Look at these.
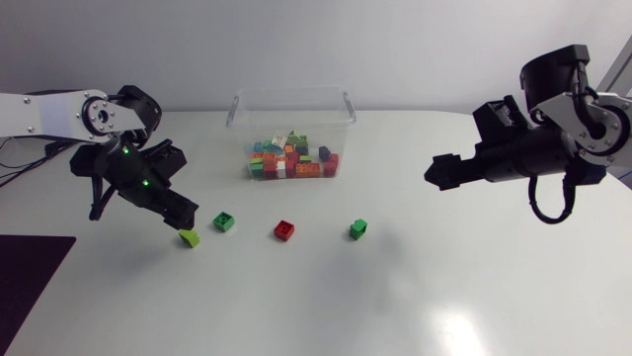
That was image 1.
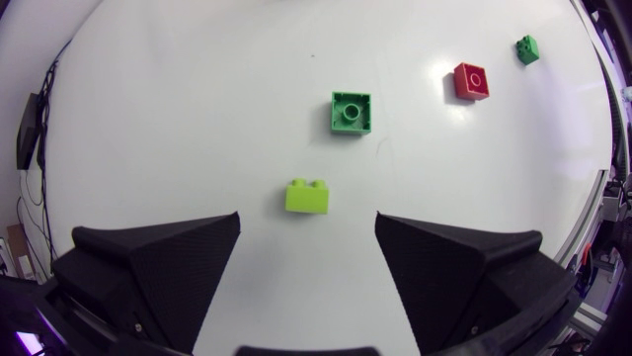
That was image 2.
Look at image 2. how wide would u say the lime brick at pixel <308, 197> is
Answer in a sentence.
The lime brick at pixel <308, 197> measures 2.1 cm across.

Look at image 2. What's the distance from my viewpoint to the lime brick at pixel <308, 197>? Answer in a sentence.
The lime brick at pixel <308, 197> is at a depth of 16.2 cm.

